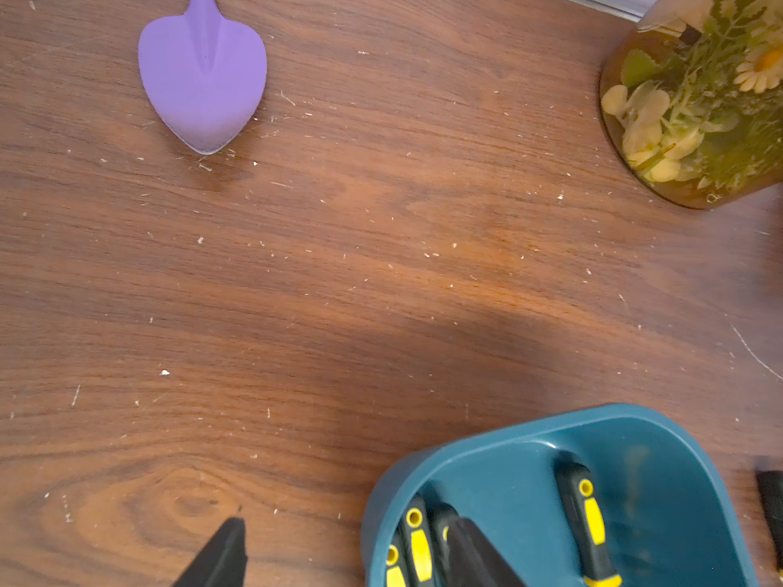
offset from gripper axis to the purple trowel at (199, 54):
9 cm to the left and 12 cm up
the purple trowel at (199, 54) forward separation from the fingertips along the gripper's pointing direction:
20 cm
